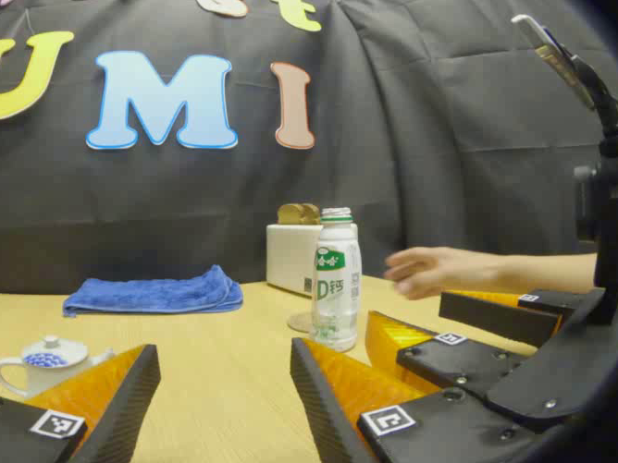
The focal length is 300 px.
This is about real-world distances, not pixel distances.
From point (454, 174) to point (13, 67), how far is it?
1427 millimetres

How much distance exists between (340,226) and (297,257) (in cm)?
25.9

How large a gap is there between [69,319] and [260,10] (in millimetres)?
1114

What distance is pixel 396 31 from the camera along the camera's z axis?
88.9cm

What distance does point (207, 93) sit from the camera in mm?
638

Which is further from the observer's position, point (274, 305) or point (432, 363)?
point (274, 305)

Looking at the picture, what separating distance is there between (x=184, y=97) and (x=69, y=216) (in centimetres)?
44.2

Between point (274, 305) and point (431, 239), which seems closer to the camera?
point (274, 305)

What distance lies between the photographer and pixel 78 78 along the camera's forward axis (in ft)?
1.62

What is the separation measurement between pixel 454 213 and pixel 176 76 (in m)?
0.94

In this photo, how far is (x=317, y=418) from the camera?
0.09 metres

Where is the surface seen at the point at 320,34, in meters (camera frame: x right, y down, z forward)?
(0.102, -0.733, 0.791)

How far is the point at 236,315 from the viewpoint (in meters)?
0.49

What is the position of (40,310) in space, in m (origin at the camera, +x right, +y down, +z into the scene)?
(-0.528, 0.200, 0.396)

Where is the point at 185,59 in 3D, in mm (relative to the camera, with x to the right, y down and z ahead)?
(-291, -528, 614)

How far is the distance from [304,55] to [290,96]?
19.6 centimetres

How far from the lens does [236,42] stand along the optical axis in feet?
2.21

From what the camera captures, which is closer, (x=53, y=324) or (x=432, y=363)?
(x=432, y=363)

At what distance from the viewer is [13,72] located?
38.7 cm

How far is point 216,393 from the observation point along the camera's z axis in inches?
9.63

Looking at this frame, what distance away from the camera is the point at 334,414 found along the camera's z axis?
0.08 metres
